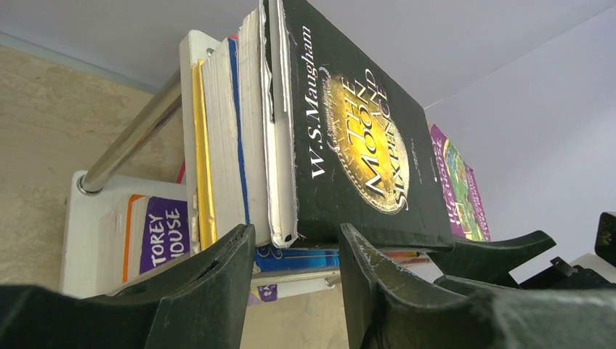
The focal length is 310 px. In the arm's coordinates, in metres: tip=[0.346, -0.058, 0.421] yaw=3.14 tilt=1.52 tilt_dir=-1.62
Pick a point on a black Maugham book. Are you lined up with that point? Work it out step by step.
Black Maugham book: at (366, 174)
Going straight down, the gripper lands at: (296, 230)
Offset right in the image ≈ 0.040 m
Offset up in the image ≈ 0.047 m
Image right, in the arm's axes = (cos(yaw), sin(yaw)) = (cos(3.14), sin(3.14)) = (-1.000, 0.002)
Image up, in the arm's axes = (-sin(yaw), cos(yaw)) = (-0.002, -1.000)
Move = offset right * image right + offset up * image up = 0.040 * (-1.000, 0.002) + 0.047 * (-0.002, -1.000) = (-0.040, -0.047) m
Goal = tip + move = (0.346, -0.058) + (-0.040, -0.047) = (0.306, -0.105) m
Length of the move = sqrt((-0.040)^2 + (-0.047)^2) = 0.062 m
Lined up (within 0.02 m)? 0.062 >= 0.02, so no
